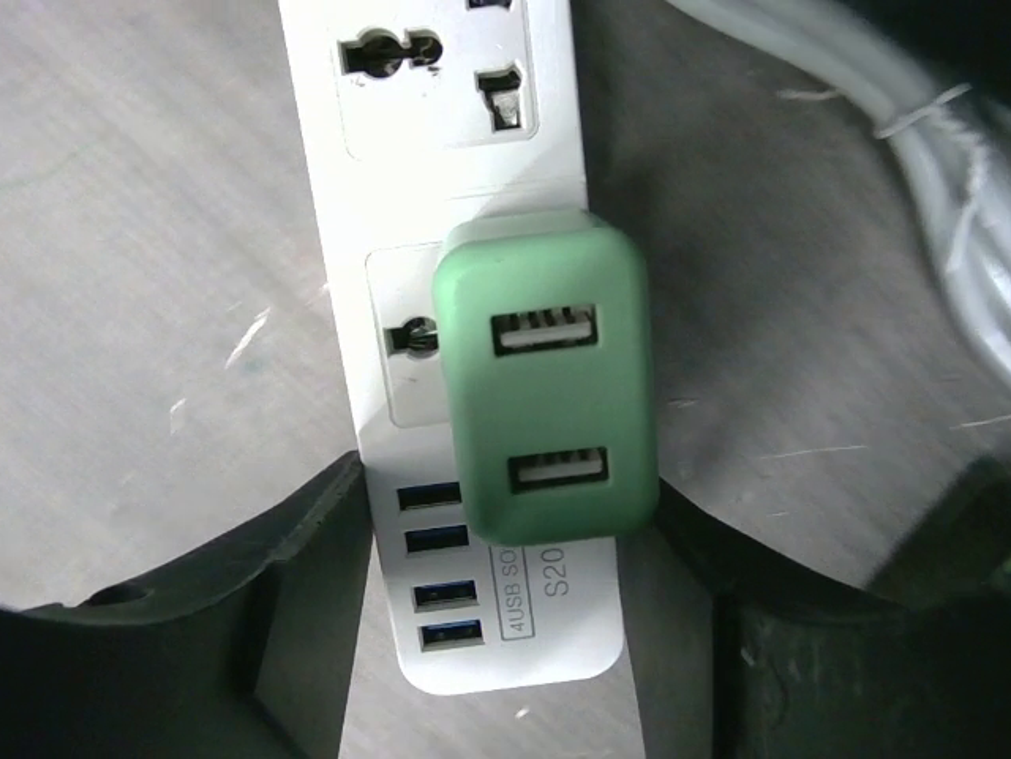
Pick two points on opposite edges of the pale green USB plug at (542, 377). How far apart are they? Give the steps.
True span ≈ 2.6 cm
Opposite edges: (447, 387), (650, 367)
Span in pixels = √((650 - 447)² + (387 - 367)²) = 204 px
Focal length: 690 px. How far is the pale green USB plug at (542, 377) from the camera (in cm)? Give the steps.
Distance = focal length · true span / span in pixels = 690 · 2.6 / 204 = 8.8 cm
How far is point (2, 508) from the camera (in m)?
0.17
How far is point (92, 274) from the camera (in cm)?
15.5
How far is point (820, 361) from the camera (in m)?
0.16
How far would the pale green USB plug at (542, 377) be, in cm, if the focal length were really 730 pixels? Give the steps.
Distance = focal length · true span / span in pixels = 730 · 2.6 / 204 = 9.3 cm
